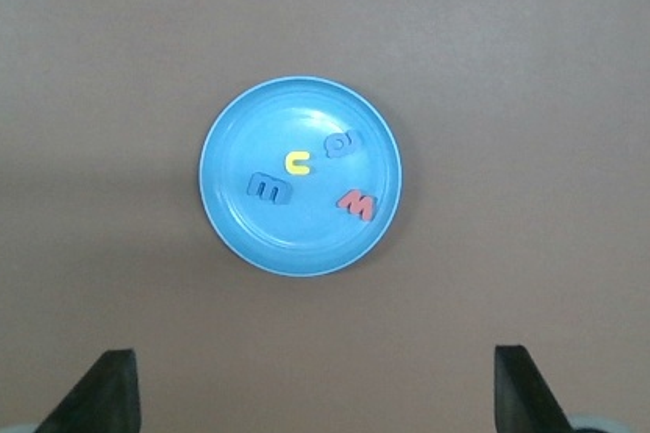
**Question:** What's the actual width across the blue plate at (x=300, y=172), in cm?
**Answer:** 19.7

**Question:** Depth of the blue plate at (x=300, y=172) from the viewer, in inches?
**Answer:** 23.9

